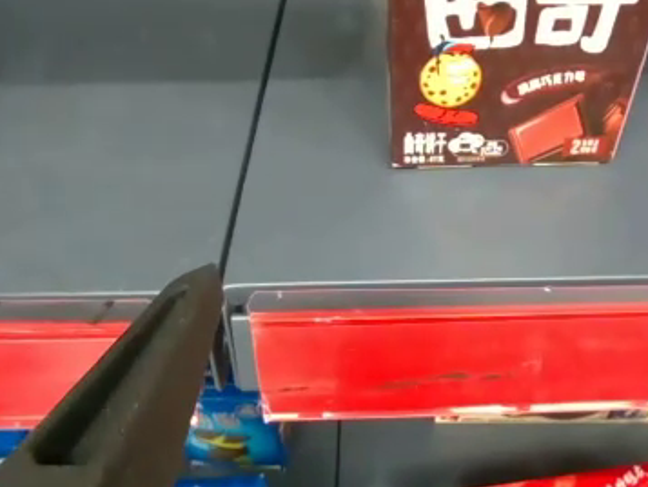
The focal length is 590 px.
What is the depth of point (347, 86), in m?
0.27
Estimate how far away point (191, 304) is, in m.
0.11
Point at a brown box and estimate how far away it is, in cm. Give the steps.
Position in the image: (516, 57)
Endpoints: (391, 72), (638, 72)
Apparent size = 638 - 391 = 247 px
Real size: about 8.7 cm
Depth = focal length * real size / apparent size = 590 * 8.7 / 247 = 20.8 cm
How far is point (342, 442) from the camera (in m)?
0.59
